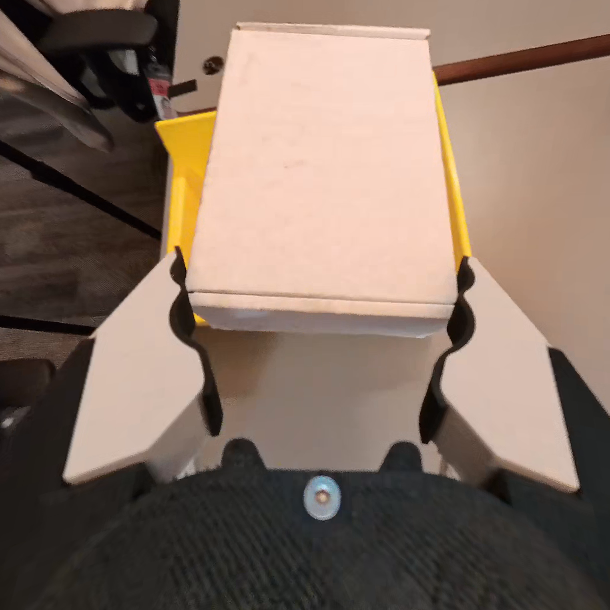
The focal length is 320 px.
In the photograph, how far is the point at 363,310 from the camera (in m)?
0.122

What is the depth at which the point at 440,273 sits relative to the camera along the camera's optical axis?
4.83 inches

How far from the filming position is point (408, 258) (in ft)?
0.410

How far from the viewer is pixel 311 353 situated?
354 mm

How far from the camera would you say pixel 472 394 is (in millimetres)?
70

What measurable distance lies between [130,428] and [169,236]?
1.111 feet

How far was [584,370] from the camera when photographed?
0.952ft

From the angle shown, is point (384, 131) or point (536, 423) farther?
point (384, 131)

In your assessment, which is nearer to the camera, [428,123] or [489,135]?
[428,123]

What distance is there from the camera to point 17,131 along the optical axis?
63.67 inches

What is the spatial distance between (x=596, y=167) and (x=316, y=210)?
0.375m

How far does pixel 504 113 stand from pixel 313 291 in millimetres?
390

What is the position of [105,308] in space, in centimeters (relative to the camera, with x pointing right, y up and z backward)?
(-76.7, -0.3, -131.4)

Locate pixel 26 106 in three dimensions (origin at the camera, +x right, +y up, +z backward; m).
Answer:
(-1.410, 1.023, -1.646)

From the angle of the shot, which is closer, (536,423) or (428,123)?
(536,423)

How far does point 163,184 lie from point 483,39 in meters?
1.296

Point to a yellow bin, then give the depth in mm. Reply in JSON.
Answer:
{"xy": [185, 156], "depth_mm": 363}

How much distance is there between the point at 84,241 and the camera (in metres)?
1.398

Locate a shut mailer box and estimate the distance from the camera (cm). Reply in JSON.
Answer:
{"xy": [322, 173], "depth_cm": 13.7}
